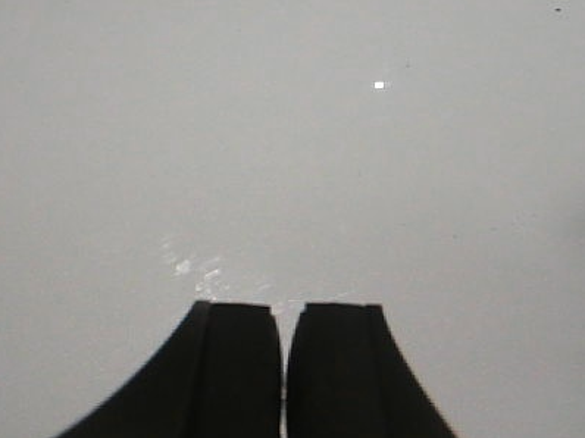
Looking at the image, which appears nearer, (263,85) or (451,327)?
(451,327)

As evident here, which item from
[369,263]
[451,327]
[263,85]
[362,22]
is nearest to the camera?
[451,327]

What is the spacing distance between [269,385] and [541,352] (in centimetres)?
37.0

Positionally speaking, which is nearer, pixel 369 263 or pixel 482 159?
pixel 369 263

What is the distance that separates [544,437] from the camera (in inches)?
15.46

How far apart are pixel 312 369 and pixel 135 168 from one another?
1.603 ft

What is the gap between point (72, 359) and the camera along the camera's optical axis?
1.472 feet

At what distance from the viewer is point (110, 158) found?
0.574 m

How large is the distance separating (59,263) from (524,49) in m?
0.425

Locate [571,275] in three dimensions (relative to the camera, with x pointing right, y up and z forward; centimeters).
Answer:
(17.6, -3.6, 46.2)

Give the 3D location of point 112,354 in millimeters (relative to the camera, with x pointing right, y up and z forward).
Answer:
(-111, -83, 448)

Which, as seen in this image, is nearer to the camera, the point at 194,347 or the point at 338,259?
the point at 194,347

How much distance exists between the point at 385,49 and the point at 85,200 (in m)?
0.295

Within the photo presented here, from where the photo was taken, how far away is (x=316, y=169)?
0.546m

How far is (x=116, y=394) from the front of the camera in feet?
0.274

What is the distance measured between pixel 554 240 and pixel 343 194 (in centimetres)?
14.7

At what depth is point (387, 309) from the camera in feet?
1.492

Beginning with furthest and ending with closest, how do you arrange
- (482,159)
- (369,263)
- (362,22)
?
1. (362,22)
2. (482,159)
3. (369,263)

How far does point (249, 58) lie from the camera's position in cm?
65.3

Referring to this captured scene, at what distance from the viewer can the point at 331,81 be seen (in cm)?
61.9

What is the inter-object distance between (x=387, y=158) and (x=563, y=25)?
9.28 inches

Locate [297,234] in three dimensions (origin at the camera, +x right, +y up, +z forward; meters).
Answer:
(0.004, -0.011, 0.503)

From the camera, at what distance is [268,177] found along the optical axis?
54.5cm
